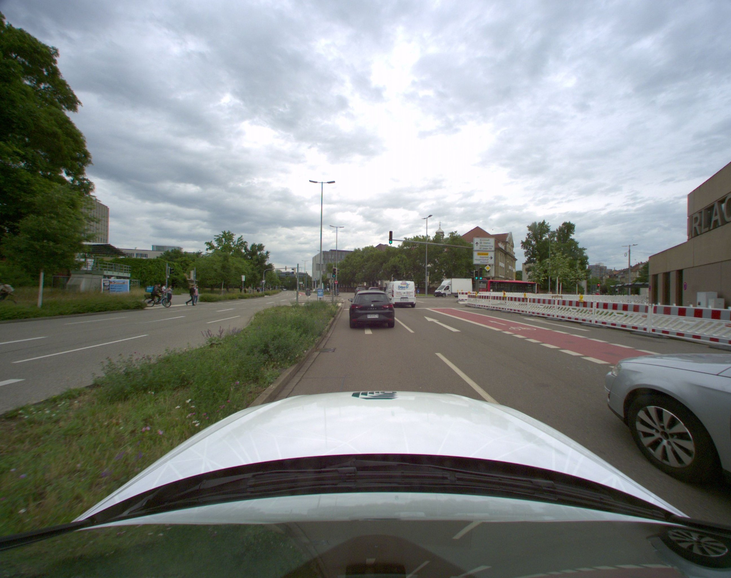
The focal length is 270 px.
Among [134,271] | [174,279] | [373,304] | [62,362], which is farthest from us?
[174,279]

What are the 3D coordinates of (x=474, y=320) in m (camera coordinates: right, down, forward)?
(4.86, 1.51, 12.78)

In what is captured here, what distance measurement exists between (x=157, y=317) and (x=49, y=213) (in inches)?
286

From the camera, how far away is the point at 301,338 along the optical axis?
236 inches

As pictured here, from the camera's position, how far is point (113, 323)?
12.3 metres

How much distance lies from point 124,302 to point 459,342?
21.3 metres

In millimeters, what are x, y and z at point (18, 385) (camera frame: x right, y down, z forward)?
(-5239, 1444, 4065)

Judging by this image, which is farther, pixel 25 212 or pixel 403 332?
pixel 25 212

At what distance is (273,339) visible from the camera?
5297mm

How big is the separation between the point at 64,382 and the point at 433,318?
1235 centimetres

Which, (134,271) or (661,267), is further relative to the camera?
(134,271)

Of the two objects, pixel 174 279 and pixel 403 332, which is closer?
pixel 403 332

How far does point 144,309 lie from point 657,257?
40.6 meters

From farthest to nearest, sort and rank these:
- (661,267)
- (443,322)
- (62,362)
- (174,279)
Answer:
1. (174,279)
2. (661,267)
3. (443,322)
4. (62,362)

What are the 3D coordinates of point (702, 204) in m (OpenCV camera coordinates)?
(19.05, -4.69, 15.69)

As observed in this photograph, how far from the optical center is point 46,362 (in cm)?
541

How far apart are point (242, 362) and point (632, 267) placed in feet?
268

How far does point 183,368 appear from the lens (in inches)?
157

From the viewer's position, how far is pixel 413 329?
10.0 meters

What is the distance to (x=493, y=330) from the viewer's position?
32.0 ft

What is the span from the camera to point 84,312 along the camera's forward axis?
15.5 m

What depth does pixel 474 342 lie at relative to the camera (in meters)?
7.63

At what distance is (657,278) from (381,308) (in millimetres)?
28649
